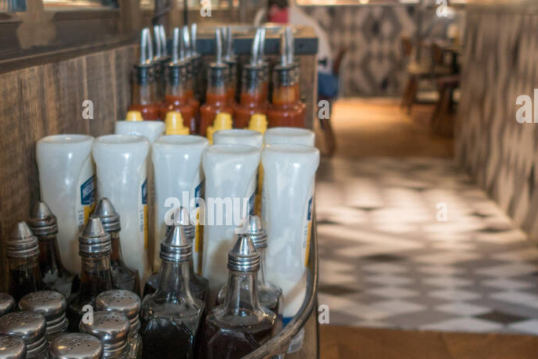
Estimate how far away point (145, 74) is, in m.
1.557
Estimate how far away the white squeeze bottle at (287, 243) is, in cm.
101.7
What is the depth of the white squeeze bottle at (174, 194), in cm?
105.8
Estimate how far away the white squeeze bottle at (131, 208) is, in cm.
105.4
